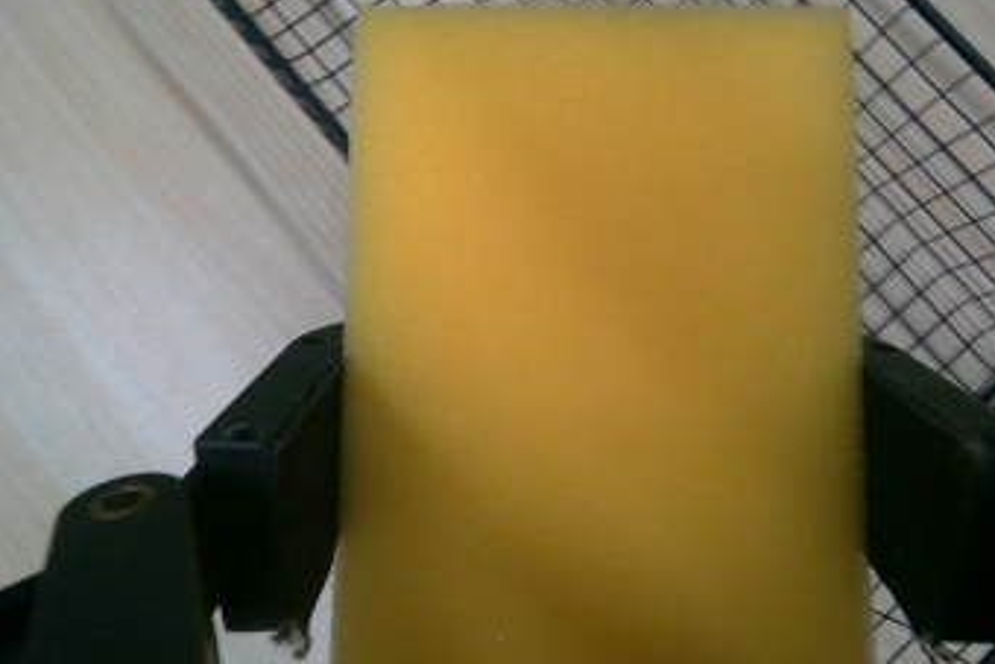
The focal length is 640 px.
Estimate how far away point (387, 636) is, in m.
0.077
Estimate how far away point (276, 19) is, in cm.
24.6
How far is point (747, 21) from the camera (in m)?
0.080
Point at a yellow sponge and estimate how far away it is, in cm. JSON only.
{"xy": [604, 326], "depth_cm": 7.8}
